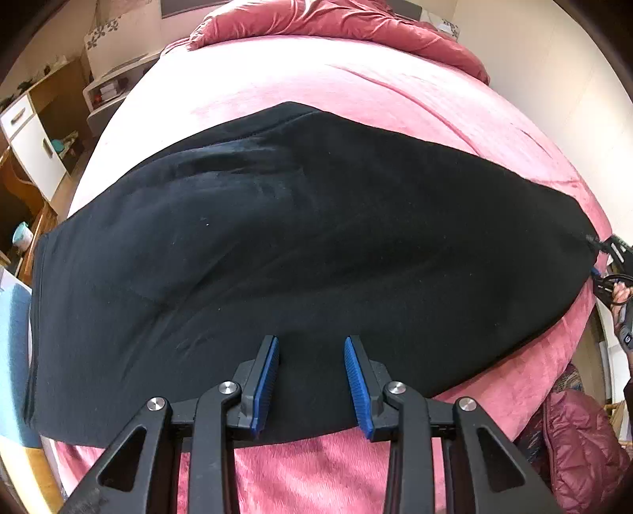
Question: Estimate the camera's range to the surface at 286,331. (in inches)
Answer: 5.1in

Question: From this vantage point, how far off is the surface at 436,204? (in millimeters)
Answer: 166mm

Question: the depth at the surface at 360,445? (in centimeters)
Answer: 11.7cm

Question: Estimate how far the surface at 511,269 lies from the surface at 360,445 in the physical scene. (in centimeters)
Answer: 18.4cm

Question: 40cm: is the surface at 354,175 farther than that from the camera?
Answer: Nope

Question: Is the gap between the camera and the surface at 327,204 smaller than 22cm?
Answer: Yep

